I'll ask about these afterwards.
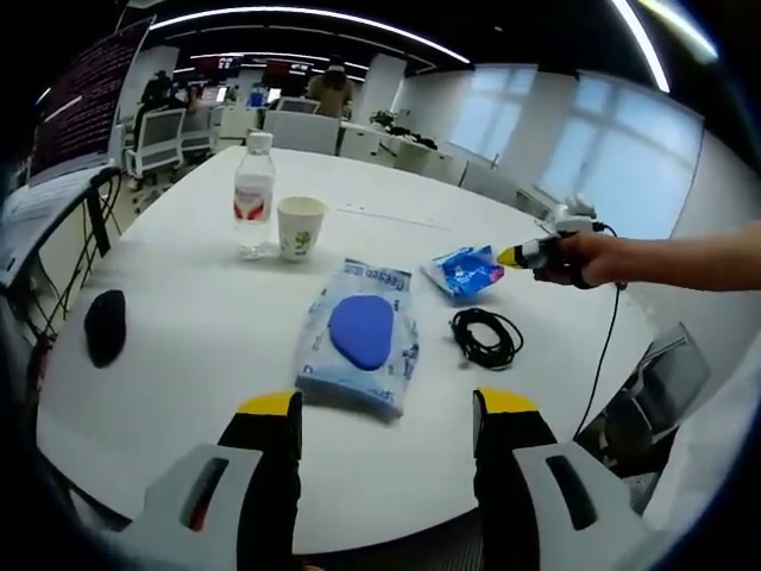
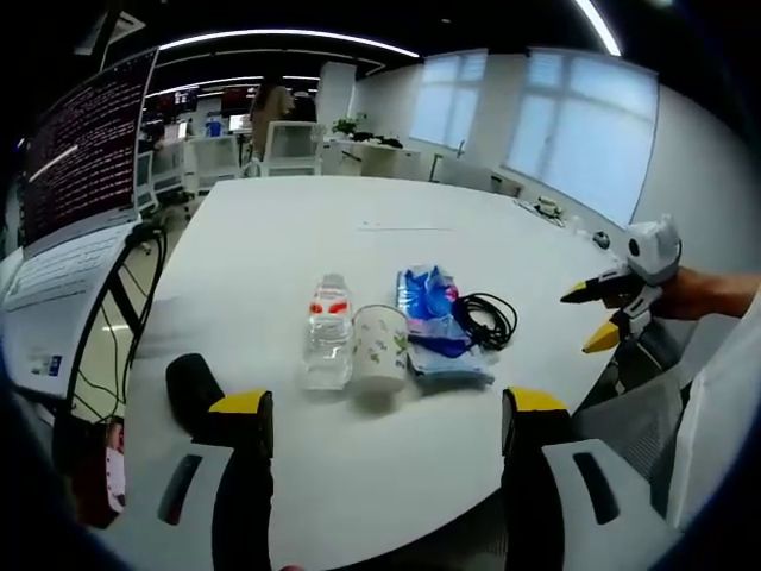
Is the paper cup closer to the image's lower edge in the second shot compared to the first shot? yes
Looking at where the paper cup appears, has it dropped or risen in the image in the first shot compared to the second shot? risen
